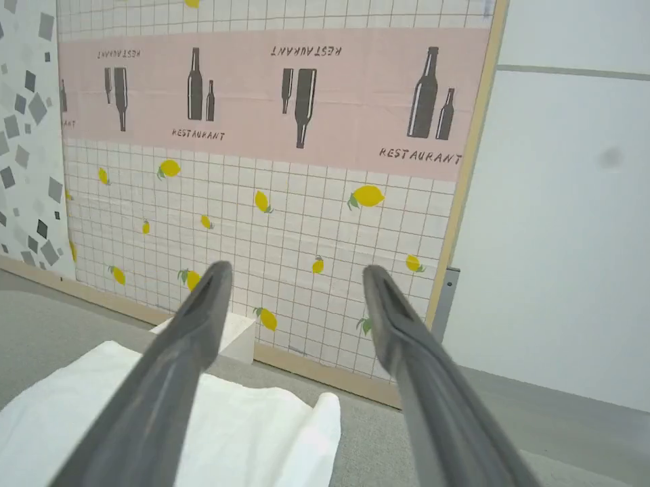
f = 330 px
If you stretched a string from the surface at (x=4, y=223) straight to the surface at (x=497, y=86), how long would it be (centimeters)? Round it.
189 cm.
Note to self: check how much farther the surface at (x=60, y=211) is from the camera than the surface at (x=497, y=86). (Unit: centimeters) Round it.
27 cm.
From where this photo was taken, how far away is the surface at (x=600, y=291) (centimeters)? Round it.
92 cm.
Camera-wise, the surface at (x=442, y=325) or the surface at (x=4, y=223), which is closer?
The surface at (x=442, y=325).
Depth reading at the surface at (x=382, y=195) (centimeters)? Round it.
83 cm.
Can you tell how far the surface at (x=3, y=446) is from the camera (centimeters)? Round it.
26 cm.
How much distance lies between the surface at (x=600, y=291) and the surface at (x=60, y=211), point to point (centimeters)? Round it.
174 cm.
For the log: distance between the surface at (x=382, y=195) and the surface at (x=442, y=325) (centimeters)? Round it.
46 cm.
